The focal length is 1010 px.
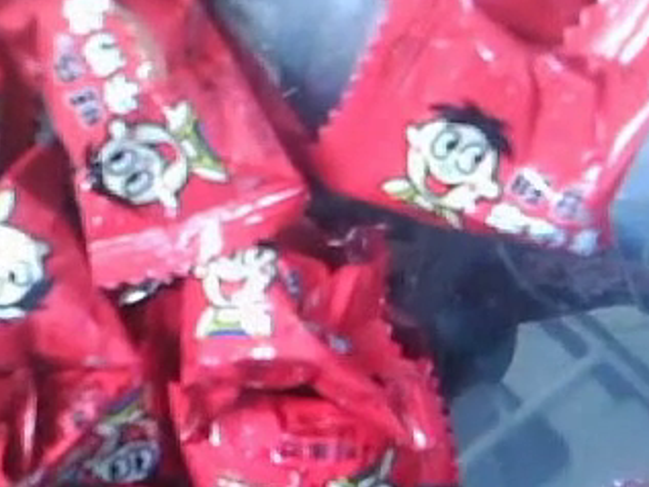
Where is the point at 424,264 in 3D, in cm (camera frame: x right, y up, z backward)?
(1.3, -0.3, -13.6)

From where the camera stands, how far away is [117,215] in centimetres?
11.8

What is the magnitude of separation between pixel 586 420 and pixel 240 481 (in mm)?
49

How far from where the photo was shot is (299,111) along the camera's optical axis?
0.420 ft

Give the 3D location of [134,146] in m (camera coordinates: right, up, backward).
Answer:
(-0.022, 0.011, -0.116)

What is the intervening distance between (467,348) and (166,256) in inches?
1.78

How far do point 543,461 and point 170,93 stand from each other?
75 millimetres

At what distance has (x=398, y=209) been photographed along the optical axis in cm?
12.5

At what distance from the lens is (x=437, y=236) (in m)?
0.134

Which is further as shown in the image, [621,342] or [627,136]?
[621,342]

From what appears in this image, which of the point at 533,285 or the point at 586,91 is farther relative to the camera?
the point at 533,285

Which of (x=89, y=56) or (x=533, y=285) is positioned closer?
(x=89, y=56)

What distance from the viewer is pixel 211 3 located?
121mm

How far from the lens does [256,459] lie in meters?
0.129

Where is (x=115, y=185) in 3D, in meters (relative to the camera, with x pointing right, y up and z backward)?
(-0.025, 0.007, -0.118)

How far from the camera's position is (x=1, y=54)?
0.118 m

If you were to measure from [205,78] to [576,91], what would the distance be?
41mm

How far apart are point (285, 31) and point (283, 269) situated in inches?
1.16

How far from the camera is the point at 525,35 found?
0.388 feet

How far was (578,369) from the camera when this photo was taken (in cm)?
14.0

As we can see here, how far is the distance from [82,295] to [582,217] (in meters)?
0.059
